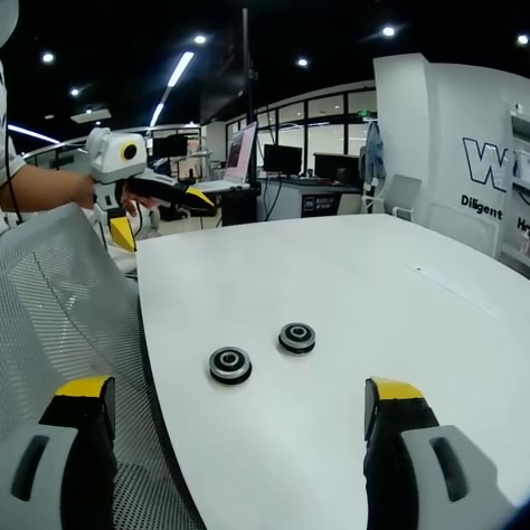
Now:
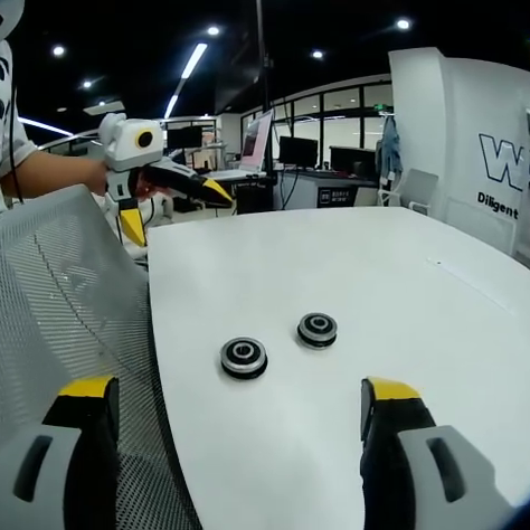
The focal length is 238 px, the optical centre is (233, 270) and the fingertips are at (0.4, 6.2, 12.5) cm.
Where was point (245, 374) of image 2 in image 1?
[231, 380]
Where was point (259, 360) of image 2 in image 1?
[244, 367]
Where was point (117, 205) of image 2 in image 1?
[106, 214]
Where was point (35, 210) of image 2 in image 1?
[34, 230]
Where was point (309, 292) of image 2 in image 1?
[290, 302]
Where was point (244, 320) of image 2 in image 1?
[228, 330]
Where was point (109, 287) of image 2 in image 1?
[102, 302]
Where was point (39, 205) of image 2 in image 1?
[37, 225]
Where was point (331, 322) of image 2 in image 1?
[309, 331]
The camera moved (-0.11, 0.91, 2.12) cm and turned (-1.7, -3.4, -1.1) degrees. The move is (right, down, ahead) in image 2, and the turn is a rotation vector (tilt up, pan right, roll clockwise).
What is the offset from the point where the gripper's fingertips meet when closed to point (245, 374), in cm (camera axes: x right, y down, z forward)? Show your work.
In image 1: (231, 380)
Lens distortion: small
Corrected for the turn = (231, 380) rotated by (1.7, 3.4, 1.1) degrees = (243, 372)
Disparity in x = 243 - 245 = -2 px, too small to triangulate
Estimated depth ~ 19.8 cm
Right of the camera ~ 1.1 cm
Down from the camera ~ 9.3 cm
Offset = (right, down, depth) - fingertips = (1.1, 9.3, 19.8) - (0.4, 6.2, 12.5) = (0.7, 3.1, 7.3) cm
Is that point where the fingertips would close? no
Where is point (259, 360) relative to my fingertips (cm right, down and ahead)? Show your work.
In image 1: (244, 367)
Lens distortion: small
Corrected for the turn = (244, 367) rotated by (1.7, 3.4, 1.1) degrees = (256, 360)
Disparity in x = 256 - 259 = -3 px, too small to triangulate
Estimated depth ~ 20.4 cm
Right of the camera ~ 2.4 cm
Down from the camera ~ 8.1 cm
Offset = (right, down, depth) - fingertips = (2.4, 8.1, 20.4) - (0.4, 6.2, 12.5) = (2.0, 1.9, 7.9) cm
Is that point where the fingertips would close? no
